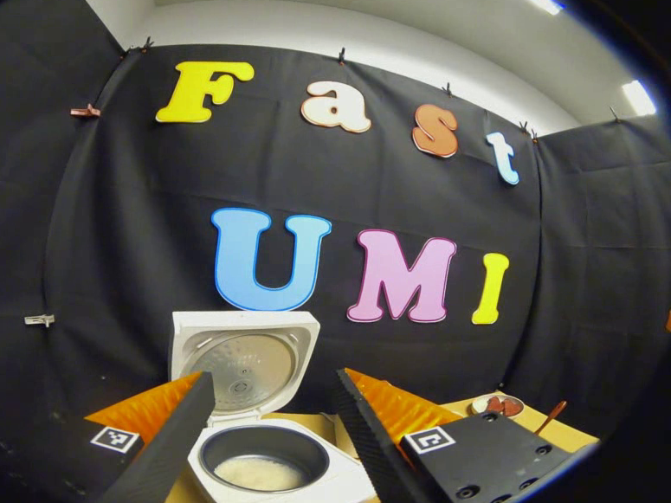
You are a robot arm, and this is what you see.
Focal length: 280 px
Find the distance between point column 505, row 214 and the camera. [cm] 98.9 cm
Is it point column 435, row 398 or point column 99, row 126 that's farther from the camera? point column 435, row 398
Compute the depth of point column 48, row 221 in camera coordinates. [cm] 45.6 cm
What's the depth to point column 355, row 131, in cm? 81.9 cm
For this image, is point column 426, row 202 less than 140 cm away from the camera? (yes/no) yes
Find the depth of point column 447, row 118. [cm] 92.5 cm
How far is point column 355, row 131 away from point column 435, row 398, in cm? 108.8 cm
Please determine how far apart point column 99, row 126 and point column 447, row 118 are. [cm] 126.1 cm
